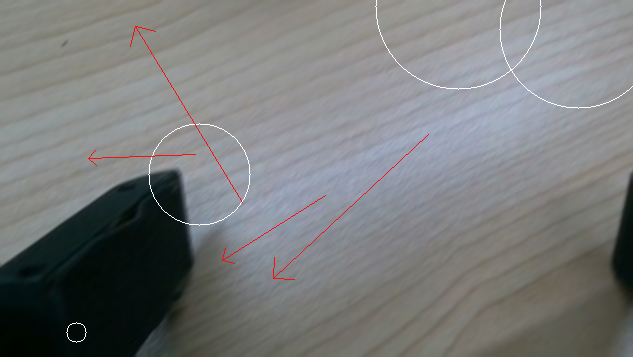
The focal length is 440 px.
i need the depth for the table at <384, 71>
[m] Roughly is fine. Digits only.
0.12
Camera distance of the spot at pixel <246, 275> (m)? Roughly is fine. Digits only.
0.10
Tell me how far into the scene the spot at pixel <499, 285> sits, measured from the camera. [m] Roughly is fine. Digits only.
0.09
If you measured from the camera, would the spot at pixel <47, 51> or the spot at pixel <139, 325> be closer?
spot at pixel <139, 325>
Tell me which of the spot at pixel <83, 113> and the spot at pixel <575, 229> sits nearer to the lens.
spot at pixel <575, 229>
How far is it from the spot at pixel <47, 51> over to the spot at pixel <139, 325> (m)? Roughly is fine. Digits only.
0.09
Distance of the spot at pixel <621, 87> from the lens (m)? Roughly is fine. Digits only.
0.11
